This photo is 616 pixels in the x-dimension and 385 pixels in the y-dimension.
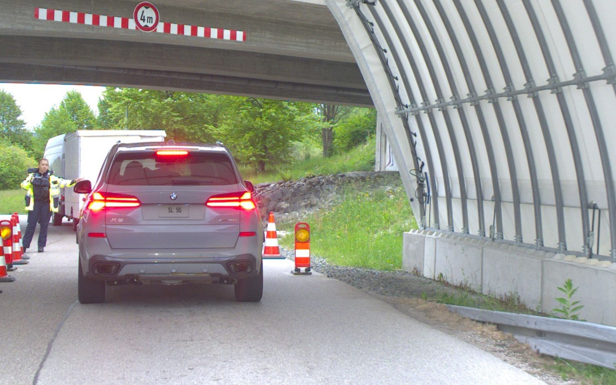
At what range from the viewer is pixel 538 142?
15138mm

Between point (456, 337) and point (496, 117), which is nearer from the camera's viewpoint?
point (456, 337)

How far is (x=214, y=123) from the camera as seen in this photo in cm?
6093

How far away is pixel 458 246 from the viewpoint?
18.0m

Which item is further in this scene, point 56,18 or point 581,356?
point 56,18

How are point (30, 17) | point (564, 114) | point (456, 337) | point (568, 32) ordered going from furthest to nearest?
1. point (30, 17)
2. point (564, 114)
3. point (568, 32)
4. point (456, 337)

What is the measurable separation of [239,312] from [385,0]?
240 inches

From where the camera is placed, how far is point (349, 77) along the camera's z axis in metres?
43.1

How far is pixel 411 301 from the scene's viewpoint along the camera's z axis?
15586 mm

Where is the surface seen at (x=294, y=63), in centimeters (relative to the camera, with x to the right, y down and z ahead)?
(-44, -402, 4175)

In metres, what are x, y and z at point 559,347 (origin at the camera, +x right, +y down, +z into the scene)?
(2.02, 1.23, 10.71)

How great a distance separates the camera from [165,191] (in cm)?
1344

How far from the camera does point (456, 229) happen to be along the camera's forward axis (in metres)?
20.1

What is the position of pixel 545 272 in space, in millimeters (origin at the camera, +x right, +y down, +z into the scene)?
(2597, 872, 14560)

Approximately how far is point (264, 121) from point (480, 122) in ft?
134

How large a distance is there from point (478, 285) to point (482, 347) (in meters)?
5.47

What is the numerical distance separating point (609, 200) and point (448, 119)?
5285 mm

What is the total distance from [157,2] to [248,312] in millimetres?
20090

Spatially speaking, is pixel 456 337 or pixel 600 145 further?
pixel 600 145

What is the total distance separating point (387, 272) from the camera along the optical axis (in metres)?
19.6

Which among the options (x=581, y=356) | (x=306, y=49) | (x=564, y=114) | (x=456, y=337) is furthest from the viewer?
(x=306, y=49)

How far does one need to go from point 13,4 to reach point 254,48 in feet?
21.9

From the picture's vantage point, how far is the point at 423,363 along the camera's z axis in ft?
33.8
